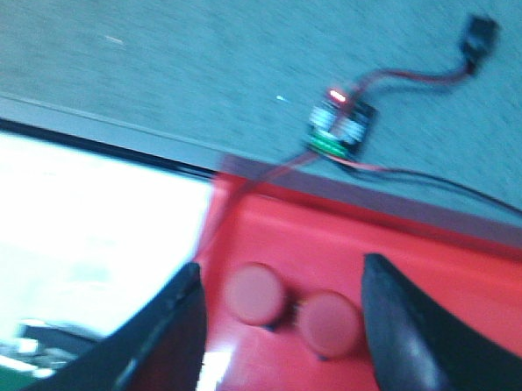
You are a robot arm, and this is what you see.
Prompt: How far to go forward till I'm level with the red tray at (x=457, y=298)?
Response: 186 mm

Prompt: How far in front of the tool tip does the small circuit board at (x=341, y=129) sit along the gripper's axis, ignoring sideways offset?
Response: 168 mm

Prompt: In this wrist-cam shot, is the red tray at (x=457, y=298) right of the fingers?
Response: Yes

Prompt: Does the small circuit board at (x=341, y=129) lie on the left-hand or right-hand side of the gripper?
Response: Right

